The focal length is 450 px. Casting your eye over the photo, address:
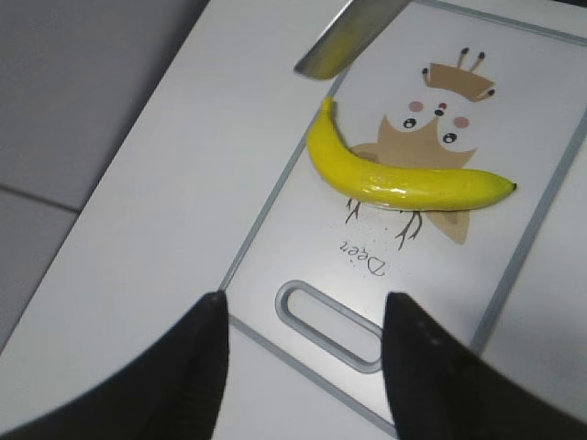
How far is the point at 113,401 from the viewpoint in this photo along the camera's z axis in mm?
70

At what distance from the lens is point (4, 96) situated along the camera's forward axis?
16.60 inches

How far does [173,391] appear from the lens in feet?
0.252

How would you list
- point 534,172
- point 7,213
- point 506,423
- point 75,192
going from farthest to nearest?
1. point 75,192
2. point 7,213
3. point 534,172
4. point 506,423

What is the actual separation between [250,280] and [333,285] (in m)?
0.082

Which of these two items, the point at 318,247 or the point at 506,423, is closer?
the point at 506,423

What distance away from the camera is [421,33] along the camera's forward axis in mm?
441

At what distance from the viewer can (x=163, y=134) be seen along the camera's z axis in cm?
52.2

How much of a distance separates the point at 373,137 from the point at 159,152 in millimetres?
247

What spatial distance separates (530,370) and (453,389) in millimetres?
321

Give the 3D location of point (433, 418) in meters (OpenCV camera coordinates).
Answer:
(0.024, 0.037, 0.080)

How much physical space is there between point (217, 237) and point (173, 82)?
0.206 meters

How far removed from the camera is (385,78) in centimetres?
44.0

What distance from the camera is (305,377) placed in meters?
0.395

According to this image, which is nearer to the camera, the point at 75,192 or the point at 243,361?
the point at 243,361

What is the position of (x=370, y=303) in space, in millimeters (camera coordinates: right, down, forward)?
(64, 84, 387)

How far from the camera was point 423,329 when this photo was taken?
9.5 centimetres

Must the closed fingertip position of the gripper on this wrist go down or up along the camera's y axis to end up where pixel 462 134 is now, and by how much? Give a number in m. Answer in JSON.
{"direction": "up", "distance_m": 0.096}

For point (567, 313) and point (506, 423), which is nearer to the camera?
point (506, 423)

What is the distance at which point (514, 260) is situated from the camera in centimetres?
36.1

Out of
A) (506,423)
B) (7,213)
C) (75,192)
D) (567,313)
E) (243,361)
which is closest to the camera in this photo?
(506,423)

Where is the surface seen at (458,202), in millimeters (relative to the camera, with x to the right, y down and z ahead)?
(128, -3, 358)

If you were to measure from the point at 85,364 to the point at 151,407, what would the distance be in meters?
0.469

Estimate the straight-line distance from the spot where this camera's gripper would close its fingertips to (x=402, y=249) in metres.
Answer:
0.285

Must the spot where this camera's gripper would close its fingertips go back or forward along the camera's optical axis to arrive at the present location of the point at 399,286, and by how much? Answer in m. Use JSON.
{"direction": "forward", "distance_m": 0.263}

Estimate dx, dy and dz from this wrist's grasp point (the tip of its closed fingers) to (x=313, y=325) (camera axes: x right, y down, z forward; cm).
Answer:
(1.3, 7.5, 28.2)

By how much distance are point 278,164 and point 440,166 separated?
15.8 centimetres
